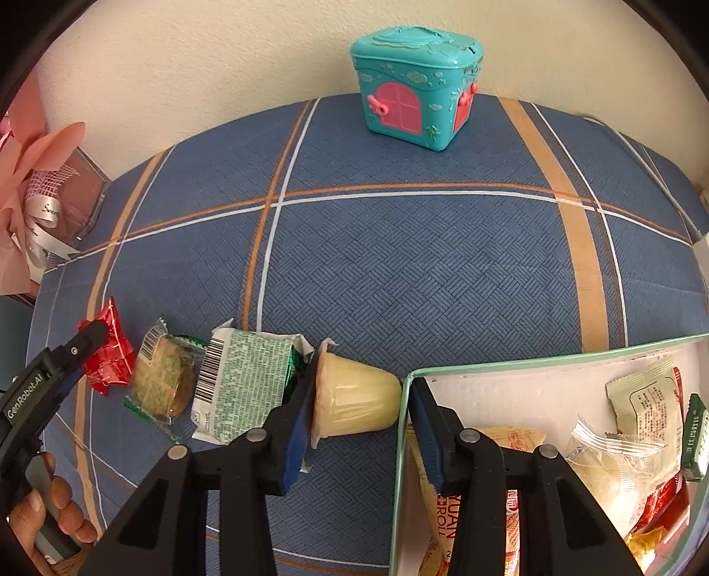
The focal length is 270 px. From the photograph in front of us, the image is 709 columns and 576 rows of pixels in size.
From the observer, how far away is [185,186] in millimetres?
203

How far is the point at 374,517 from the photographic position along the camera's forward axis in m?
0.110

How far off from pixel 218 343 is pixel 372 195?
12.6 cm

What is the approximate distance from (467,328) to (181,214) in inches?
9.34

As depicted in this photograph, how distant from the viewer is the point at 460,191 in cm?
15.4

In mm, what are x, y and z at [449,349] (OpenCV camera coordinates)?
(44, 19, 128)

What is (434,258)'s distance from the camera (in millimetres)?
143

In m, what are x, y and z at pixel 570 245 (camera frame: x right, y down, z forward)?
(0.134, -0.043, 0.132)

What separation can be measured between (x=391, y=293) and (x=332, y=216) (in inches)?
2.49

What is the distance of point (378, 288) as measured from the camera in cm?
14.2

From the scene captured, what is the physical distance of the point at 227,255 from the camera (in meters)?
0.165

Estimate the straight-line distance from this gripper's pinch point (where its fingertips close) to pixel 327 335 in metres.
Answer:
0.032

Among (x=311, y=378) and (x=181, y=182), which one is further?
(x=181, y=182)

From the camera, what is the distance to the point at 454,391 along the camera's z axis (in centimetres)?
12.0

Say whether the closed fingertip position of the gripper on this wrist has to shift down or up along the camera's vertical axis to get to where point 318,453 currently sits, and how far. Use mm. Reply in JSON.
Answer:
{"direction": "down", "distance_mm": 35}

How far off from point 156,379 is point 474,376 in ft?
0.590

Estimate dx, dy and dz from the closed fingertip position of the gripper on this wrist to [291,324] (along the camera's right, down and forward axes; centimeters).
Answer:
(-3.8, -3.0, 1.5)

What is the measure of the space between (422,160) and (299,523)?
24.2 centimetres

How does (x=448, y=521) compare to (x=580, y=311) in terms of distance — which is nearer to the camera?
(x=448, y=521)

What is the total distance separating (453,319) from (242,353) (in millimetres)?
104

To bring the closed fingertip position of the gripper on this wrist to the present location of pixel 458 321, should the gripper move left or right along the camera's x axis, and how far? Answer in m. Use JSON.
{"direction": "right", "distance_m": 0.049}

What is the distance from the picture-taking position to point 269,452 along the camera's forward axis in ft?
0.230

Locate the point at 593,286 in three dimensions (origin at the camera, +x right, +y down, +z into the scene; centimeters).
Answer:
(14.6, -1.6, 12.3)

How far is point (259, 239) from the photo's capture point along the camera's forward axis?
0.164 meters

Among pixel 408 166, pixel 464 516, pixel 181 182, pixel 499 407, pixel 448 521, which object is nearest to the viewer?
pixel 464 516

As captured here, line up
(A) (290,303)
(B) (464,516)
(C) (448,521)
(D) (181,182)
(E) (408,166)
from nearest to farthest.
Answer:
(B) (464,516) → (C) (448,521) → (A) (290,303) → (E) (408,166) → (D) (181,182)
